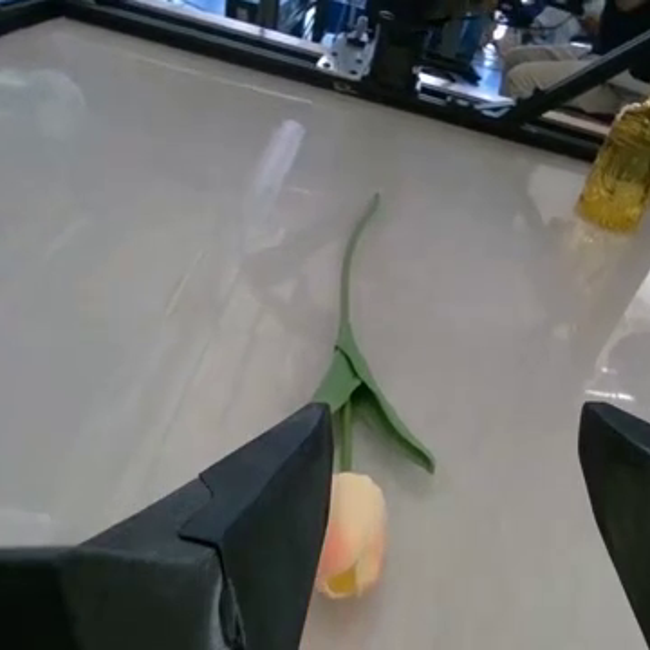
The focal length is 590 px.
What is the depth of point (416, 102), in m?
0.66
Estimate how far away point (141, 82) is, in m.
0.55
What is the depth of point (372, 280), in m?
0.39
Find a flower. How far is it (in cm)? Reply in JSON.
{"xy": [354, 529], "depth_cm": 20.7}
